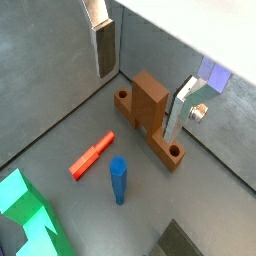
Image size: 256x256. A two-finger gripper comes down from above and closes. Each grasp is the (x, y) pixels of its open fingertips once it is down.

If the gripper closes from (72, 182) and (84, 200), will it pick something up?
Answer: No

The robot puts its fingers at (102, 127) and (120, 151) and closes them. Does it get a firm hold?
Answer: No

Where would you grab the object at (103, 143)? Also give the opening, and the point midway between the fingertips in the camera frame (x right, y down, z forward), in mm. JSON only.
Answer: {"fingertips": [[92, 136], [111, 161]], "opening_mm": 62, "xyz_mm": [-48, 30, 322]}

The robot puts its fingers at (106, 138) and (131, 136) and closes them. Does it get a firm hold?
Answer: No

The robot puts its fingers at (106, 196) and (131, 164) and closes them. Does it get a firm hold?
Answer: Yes

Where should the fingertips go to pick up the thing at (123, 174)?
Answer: [[104, 180], [133, 177]]

